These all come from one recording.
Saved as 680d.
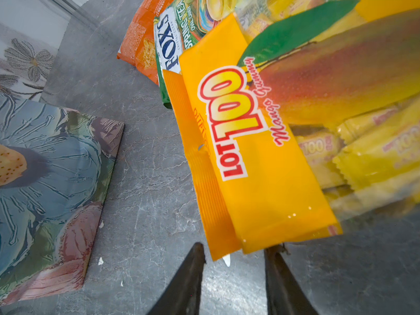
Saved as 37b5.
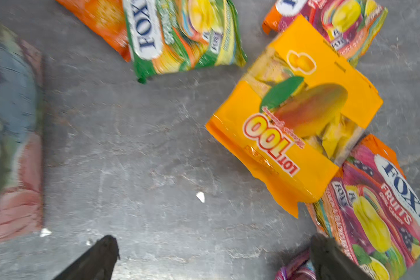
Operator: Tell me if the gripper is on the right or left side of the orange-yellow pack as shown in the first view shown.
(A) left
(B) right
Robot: A
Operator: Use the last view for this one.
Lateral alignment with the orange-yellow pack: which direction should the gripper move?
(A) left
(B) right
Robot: B
